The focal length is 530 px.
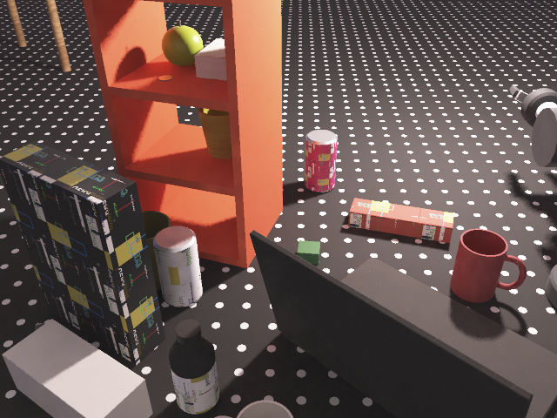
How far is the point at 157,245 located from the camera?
809 mm

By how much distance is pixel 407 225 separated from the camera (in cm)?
100.8

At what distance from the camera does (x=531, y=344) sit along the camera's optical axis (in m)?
0.78

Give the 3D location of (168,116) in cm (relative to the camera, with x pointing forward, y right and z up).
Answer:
(102.6, -21.2, 17.9)

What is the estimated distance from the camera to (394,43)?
2.01 metres

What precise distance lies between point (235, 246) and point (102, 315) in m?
0.29

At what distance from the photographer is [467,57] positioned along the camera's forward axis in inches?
73.62

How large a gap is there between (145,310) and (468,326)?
0.48 m

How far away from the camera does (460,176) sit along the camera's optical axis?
120.3 cm

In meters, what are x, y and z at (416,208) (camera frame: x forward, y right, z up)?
(1.035, 0.268, 0.001)

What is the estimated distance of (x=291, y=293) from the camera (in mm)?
690

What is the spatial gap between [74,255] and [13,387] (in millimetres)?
212

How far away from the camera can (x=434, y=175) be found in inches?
47.55

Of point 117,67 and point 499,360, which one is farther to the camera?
point 117,67

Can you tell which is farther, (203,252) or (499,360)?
(203,252)

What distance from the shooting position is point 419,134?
137.9cm

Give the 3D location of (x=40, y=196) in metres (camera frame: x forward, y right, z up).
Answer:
(0.687, -0.307, 0.016)

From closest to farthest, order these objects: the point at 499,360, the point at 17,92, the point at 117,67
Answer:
the point at 499,360 → the point at 117,67 → the point at 17,92

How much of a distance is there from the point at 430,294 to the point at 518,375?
0.597ft

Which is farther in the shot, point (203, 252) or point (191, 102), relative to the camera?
point (203, 252)

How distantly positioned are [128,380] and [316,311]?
9.84 inches

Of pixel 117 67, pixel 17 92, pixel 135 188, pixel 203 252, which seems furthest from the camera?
pixel 17 92
